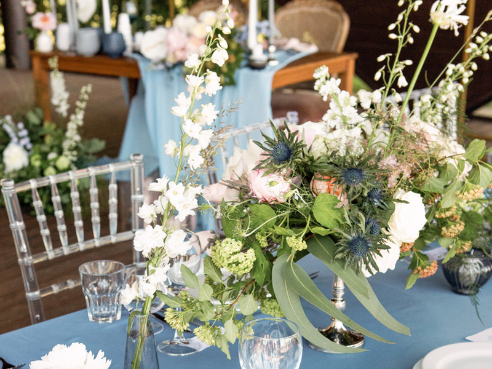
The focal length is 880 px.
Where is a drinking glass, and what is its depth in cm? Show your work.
Location: (176, 288)
Edge pixels: (176, 355), (189, 233)
Span in the image = sqrt((189 - 176)**2 + (355 - 233)**2) = 123 px
Physical span ~ 21.7 cm
Depth = focal length * physical span / span in the image = 880 * 21.7 / 123 = 155.3 cm
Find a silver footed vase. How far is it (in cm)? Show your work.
Location: (337, 325)
Edge pixels: (336, 274), (338, 352)
Span in the image = sqrt((338 - 336)**2 + (352 - 274)**2) = 78 px
Physical span ~ 13.7 cm
Depth = focal length * physical span / span in the image = 880 * 13.7 / 78 = 154.6 cm
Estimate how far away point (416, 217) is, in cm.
143.1
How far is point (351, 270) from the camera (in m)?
1.400
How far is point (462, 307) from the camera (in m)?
1.631
